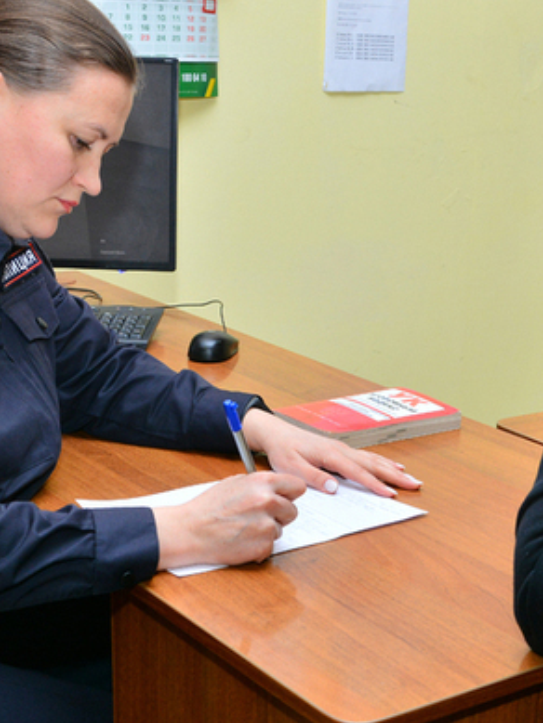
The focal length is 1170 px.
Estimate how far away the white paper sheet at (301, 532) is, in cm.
132.4
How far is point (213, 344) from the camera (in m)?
1.97
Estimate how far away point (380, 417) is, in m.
1.61
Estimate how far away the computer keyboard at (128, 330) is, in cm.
206.2
